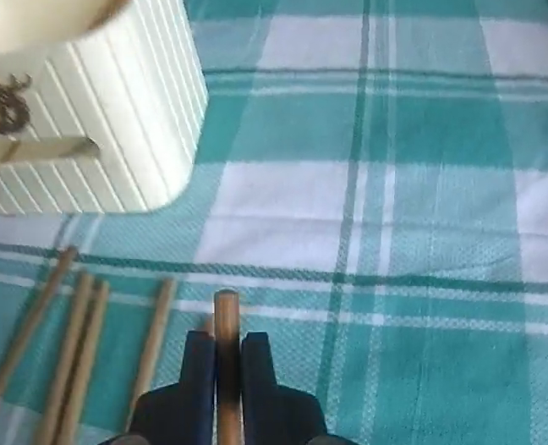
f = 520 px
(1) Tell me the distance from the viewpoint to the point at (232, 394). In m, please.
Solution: about 0.113 metres
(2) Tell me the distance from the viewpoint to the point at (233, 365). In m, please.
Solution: about 0.116 metres
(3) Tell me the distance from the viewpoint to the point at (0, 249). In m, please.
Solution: about 0.306 metres
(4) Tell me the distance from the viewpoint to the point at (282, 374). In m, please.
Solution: about 0.240 metres
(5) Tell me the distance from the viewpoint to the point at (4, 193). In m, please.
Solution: about 0.302 metres
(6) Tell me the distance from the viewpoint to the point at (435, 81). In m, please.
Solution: about 0.350 metres
